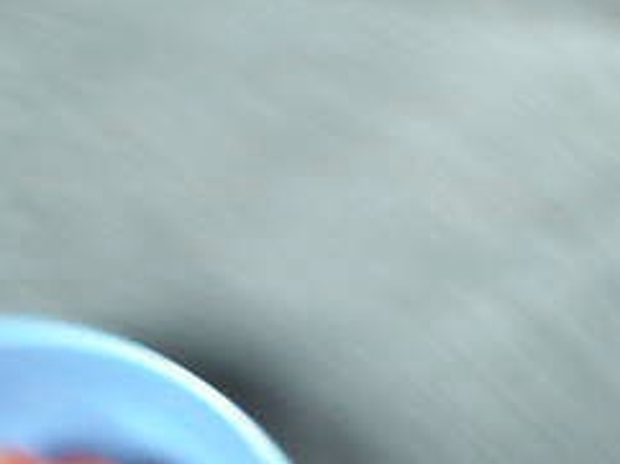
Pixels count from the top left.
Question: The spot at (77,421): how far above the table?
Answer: It's 0.6 inches up.

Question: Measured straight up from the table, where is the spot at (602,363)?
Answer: Its height is 0.0 inches.

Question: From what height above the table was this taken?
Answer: The camera is at 11.1 inches.

